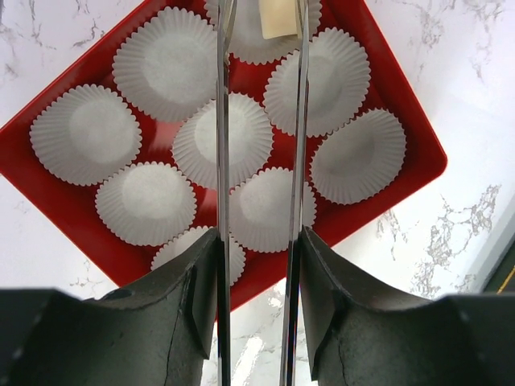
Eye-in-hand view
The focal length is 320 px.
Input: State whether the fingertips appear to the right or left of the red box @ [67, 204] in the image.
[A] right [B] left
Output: A
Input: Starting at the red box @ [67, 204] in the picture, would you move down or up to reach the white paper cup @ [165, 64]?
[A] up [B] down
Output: A
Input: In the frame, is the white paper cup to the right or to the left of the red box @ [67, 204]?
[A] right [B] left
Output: A
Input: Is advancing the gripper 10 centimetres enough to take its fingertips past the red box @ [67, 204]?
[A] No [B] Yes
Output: B
